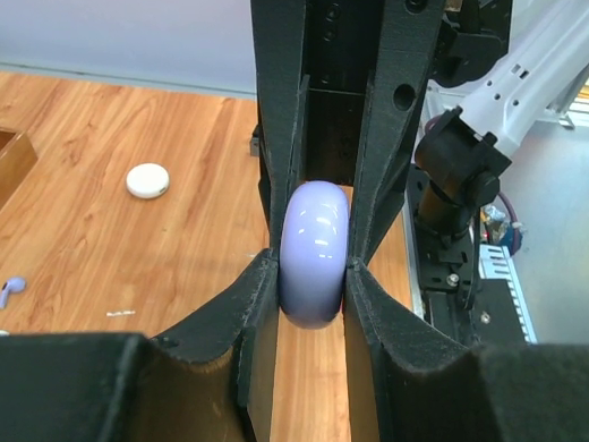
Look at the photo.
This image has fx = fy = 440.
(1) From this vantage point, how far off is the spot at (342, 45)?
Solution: It's roughly 172 mm from the lens.
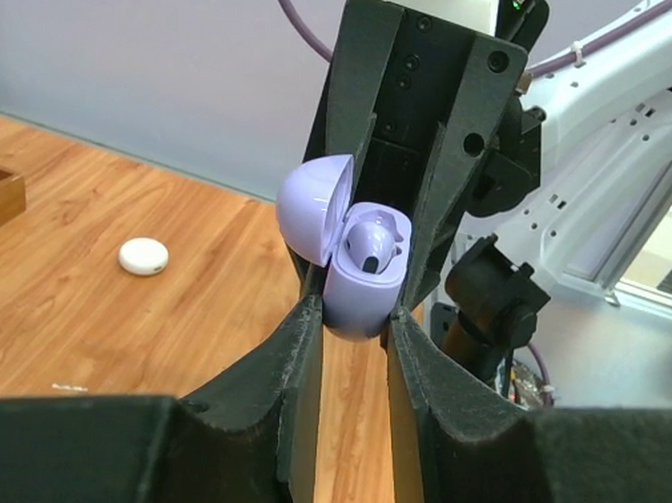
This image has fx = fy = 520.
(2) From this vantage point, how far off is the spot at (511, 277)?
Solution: It's roughly 459 mm from the lens.
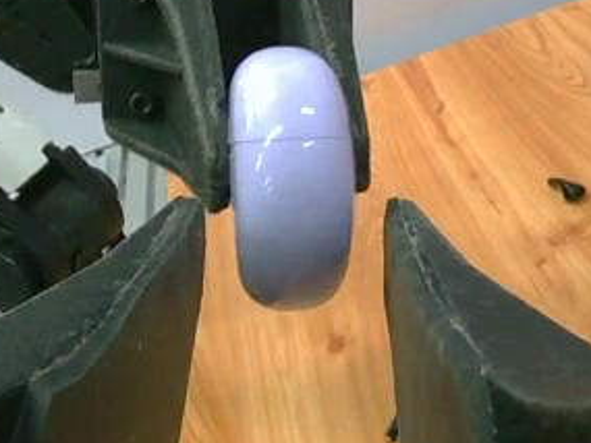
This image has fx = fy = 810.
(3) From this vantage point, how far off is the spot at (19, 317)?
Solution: It's roughly 94 mm from the lens.
